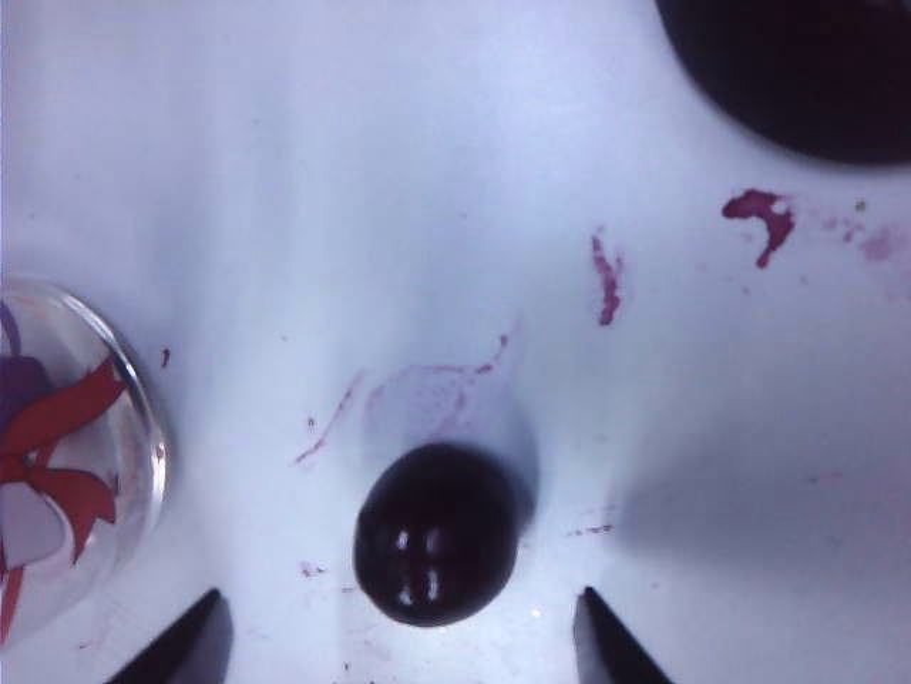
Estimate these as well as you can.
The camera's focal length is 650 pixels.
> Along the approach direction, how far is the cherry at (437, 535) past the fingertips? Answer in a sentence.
To be level with the cherry at (437, 535), the gripper must still advance 1.0 cm.
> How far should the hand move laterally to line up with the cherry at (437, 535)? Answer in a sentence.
Taken left-right from the claw, the cherry at (437, 535) is located 0.5 cm to the right.
